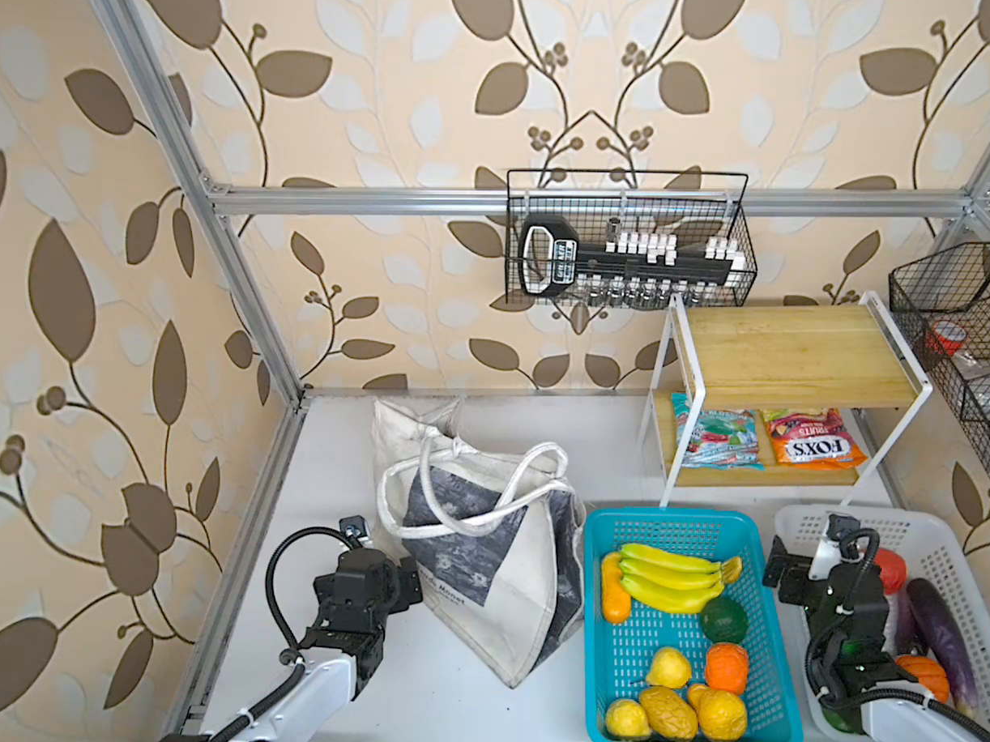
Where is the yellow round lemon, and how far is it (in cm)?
(723, 714), 77.5 cm
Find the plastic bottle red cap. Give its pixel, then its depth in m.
(986, 390), 0.726 m
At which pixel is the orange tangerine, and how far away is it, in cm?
(727, 666), 81.8 cm
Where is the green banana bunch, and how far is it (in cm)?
(658, 578), 91.6 cm
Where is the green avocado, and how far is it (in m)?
(723, 620), 0.854 m
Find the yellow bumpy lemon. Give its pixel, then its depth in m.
(667, 710), 0.791 m
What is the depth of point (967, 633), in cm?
82.9
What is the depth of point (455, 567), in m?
0.852
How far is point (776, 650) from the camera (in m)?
0.791
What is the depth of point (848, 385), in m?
0.779
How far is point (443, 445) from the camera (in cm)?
81.4
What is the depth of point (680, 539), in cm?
95.1
